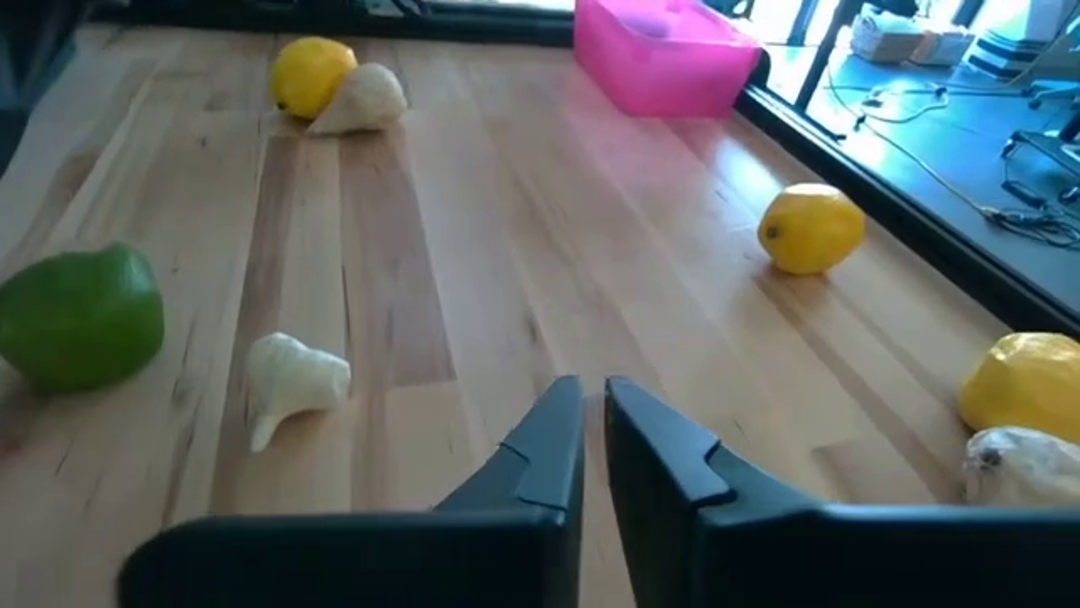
> Suppose the image were accidentally flipped horizontally. Would the lemon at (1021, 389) then show up to the left or right of the green lime?
left
> If a horizontal line swept down the image from its top edge, which would it touch first, the yellow lemon-like fruit at (812, 228) or the garlic bulb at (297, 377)?
the yellow lemon-like fruit
> Suppose the robot picks up the yellow lemon-like fruit at (812, 228), then the green lime. Which way does its hand move between the picks, right or left?
left
> Would a depth camera at this viewpoint give the garlic bulb a lesser depth reading than the yellow lemon-like fruit at (812, 228)?
yes
> Which horizontal direction in the camera image points from the yellow lemon-like fruit at (812, 228) toward the garlic bulb: right or left?
left
> Seen through the front of a slide of this image, which side holds the lemon, right or left?
right
